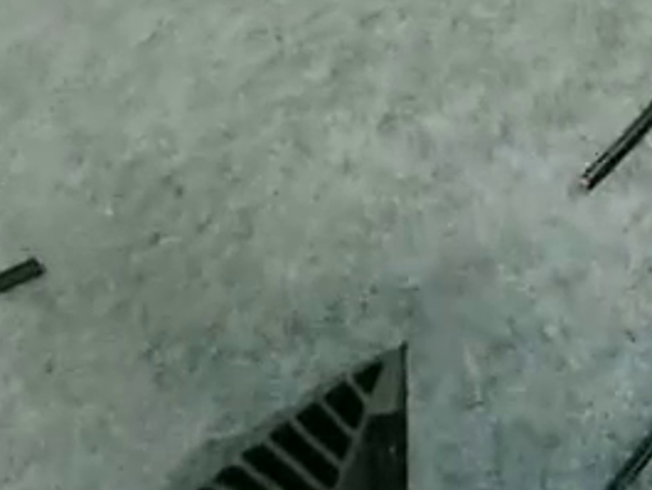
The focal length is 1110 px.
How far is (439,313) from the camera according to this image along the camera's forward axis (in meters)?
0.252

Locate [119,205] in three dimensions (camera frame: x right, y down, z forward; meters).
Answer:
(-0.058, -0.011, 0.323)

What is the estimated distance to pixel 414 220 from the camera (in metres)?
0.271

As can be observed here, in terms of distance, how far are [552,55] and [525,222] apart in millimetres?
53

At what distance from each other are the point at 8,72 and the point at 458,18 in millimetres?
164

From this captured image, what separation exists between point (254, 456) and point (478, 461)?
124 mm

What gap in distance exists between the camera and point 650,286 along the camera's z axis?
9.11 inches

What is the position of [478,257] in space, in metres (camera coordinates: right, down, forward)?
(0.035, 0.003, 0.257)

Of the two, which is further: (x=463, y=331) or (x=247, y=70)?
(x=247, y=70)

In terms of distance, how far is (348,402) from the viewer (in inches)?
4.87

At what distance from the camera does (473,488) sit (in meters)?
0.224

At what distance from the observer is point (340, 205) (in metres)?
0.285

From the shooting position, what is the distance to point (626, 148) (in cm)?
25.3

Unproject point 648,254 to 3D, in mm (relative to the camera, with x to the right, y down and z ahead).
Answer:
(70, 2, 236)

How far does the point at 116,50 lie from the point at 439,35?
0.382ft

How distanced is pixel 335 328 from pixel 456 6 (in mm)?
104

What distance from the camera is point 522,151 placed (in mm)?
268

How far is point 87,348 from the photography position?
0.973 ft

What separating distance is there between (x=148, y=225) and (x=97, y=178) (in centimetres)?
3.2
